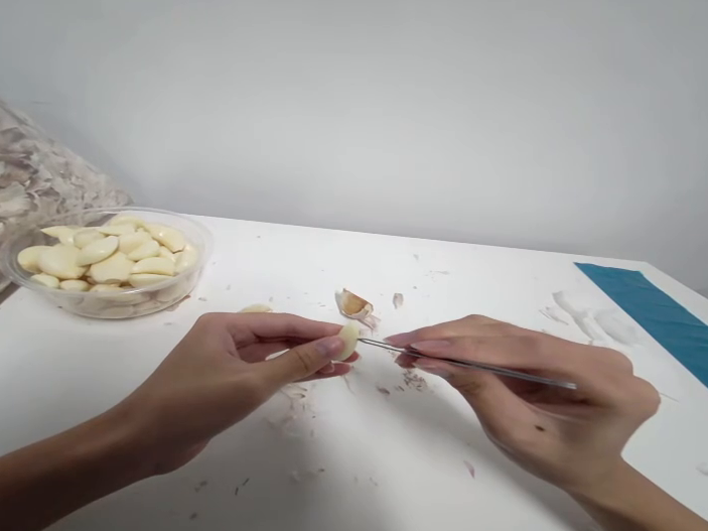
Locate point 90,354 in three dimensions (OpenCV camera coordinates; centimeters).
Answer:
(-18.3, 8.2, 19.8)

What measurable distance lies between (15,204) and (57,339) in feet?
0.435

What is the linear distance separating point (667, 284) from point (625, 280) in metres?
0.087

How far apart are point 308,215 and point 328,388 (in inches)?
17.41

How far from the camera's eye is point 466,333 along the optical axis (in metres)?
0.143

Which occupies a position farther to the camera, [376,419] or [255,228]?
[255,228]

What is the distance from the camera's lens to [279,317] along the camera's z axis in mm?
163

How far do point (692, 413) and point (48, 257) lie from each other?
53.6 centimetres

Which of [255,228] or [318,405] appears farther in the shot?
[255,228]

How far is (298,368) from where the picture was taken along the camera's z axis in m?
0.151

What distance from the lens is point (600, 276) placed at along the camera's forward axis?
1.710ft

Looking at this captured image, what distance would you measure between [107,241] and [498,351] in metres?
0.244

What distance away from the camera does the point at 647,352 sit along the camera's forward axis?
0.385 metres

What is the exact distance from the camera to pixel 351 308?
0.294 meters

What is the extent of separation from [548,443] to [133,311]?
261 mm

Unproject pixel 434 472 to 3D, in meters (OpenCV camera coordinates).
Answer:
(0.048, 0.169, 0.210)

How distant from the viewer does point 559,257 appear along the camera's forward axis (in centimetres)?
53.8

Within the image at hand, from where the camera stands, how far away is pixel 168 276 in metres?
0.205

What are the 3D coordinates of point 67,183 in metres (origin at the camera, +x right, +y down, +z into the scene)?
(-0.243, -0.092, 0.235)

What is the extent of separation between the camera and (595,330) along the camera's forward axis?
1.272 feet
